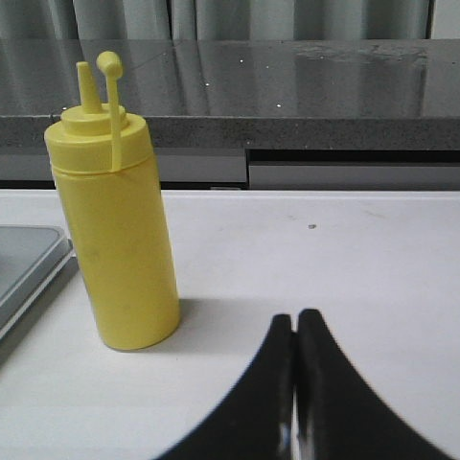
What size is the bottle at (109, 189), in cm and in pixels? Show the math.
Real size: about 19.8 cm
Edges: (78, 63), (148, 345)
Size in the image = sqrt((148 - 78)^2 + (345 - 63)^2) = 291 px
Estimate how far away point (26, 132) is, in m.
0.563
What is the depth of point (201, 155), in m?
0.586
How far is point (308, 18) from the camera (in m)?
1.094
